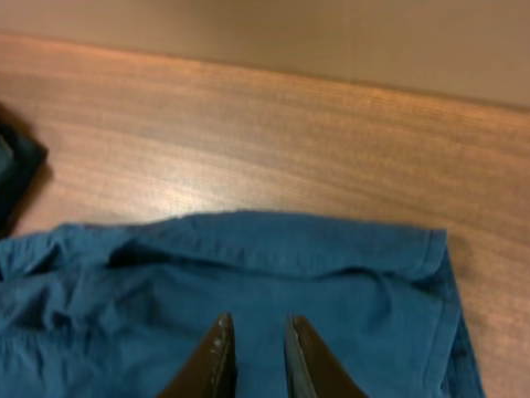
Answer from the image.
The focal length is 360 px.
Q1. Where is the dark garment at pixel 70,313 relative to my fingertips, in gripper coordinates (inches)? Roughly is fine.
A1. left by 6; down by 5; forward by 6

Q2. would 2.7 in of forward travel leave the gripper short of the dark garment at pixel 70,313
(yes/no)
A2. yes

